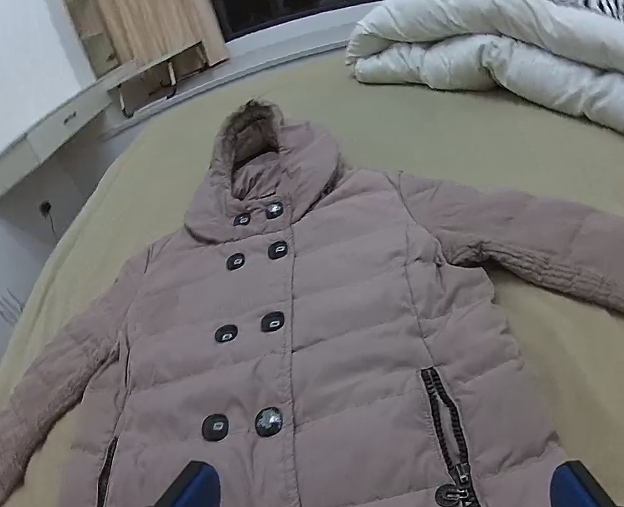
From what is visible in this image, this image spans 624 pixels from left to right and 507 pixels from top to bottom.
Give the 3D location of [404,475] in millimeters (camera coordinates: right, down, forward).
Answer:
(71, 176, 283)

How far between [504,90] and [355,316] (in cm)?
74.9

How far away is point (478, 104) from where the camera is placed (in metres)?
0.80

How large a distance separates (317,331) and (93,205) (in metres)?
0.95

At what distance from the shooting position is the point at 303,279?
0.51 meters

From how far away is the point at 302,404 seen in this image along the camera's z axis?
1.201 feet

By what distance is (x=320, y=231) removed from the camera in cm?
57.4

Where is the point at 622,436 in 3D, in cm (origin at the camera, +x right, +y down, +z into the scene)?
(25.6, 14.3, 23.6)

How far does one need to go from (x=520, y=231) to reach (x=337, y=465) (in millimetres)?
326

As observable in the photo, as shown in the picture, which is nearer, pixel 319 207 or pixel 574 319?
pixel 574 319

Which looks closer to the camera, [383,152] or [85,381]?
[85,381]

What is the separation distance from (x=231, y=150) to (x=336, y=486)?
70.9cm

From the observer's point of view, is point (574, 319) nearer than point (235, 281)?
Yes

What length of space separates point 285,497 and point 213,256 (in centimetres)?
40.2

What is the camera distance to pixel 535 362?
12.62 inches

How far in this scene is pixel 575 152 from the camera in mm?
561

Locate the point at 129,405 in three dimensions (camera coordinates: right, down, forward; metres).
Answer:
(-0.237, 0.174, 0.447)

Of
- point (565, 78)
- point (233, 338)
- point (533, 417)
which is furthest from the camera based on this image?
point (565, 78)

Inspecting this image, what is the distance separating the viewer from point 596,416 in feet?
0.85

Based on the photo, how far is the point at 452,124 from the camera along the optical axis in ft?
2.44

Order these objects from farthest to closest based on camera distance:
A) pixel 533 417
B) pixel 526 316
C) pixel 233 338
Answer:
pixel 233 338, pixel 526 316, pixel 533 417

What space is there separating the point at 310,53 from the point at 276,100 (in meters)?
1.31

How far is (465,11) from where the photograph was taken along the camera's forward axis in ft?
2.61
